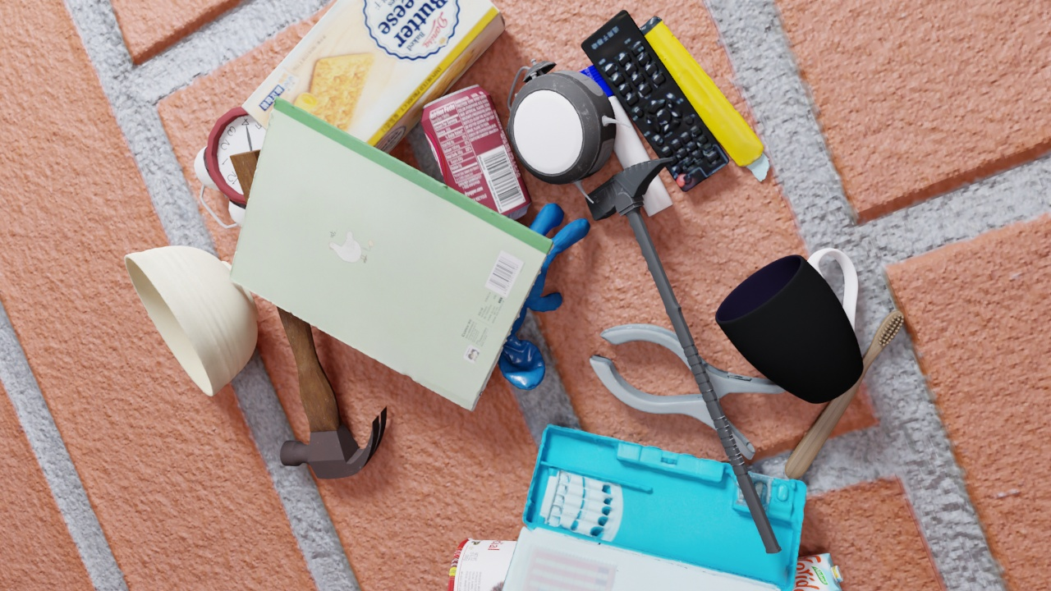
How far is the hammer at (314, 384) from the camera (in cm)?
70.7
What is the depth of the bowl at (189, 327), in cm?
71.8
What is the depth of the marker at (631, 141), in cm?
63.4
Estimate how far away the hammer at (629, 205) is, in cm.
60.1
